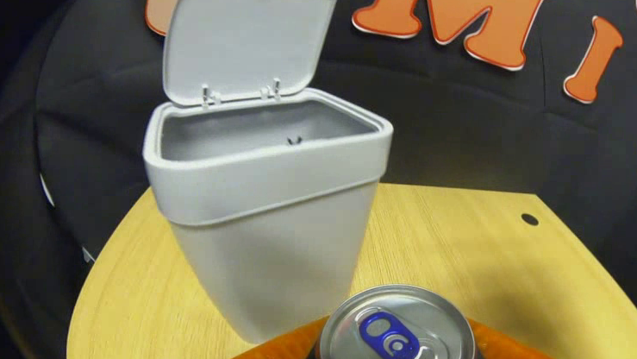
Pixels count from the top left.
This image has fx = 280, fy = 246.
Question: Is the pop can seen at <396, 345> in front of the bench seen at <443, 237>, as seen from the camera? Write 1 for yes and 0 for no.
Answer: 1

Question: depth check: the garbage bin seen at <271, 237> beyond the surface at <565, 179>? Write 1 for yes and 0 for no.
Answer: 0

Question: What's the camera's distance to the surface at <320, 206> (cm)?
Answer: about 22.5 centimeters

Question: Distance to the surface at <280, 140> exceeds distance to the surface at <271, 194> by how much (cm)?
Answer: about 20.4 centimeters

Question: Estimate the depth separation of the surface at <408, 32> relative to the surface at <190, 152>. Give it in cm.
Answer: about 6.8 centimeters

